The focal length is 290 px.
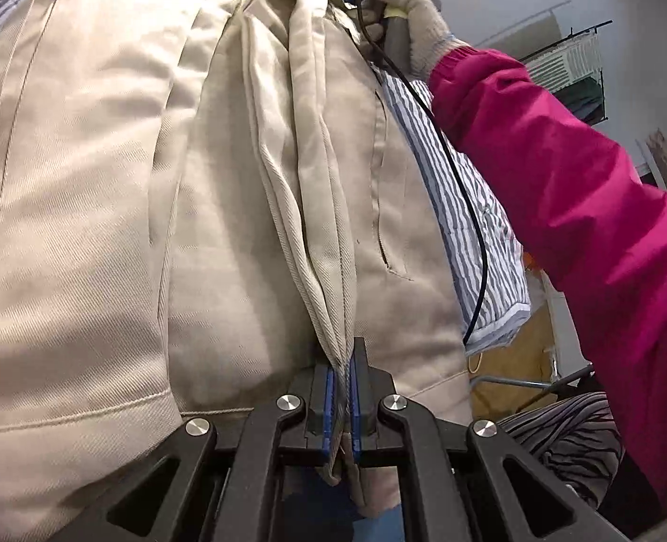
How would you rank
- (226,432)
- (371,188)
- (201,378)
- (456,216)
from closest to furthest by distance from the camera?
(226,432) → (201,378) → (371,188) → (456,216)

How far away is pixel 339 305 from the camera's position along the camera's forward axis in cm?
10.9

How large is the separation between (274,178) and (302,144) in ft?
0.082

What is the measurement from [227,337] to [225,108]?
11.8cm

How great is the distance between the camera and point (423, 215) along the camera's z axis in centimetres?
18.2

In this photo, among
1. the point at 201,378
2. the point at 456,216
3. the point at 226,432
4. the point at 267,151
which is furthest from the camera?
the point at 456,216

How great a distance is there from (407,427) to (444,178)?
13.50 inches

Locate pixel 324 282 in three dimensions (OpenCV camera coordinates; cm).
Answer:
(-0.3, 0.4, 11.0)

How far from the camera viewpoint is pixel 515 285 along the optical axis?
38.5 cm

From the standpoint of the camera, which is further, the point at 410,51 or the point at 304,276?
the point at 410,51

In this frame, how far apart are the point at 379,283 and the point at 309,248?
0.146 feet

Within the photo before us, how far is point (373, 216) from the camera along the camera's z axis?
155 mm

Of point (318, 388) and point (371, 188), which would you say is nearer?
point (318, 388)

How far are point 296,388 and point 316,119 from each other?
0.122 metres

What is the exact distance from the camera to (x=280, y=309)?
0.115 meters

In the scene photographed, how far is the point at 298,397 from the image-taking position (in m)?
0.078

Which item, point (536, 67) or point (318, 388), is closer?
point (318, 388)

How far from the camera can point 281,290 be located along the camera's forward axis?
0.119 m

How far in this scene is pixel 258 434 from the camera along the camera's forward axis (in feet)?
0.206

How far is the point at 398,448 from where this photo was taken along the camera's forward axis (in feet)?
0.208

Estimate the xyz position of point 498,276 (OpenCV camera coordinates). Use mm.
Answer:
(217, 7, 342)

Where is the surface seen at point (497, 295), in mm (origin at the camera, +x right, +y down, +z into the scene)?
(211, 32, 333)

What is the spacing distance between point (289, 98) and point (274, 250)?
0.293 feet
